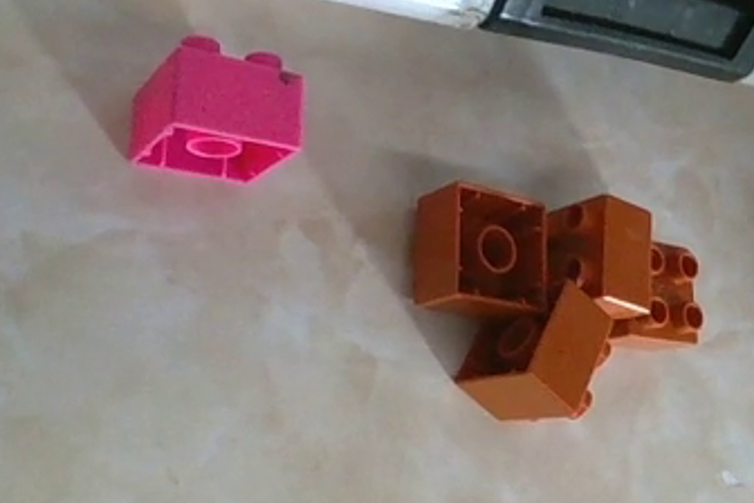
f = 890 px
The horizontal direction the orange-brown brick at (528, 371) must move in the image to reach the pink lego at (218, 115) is left.
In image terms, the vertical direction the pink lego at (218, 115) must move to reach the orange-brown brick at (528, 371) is down.
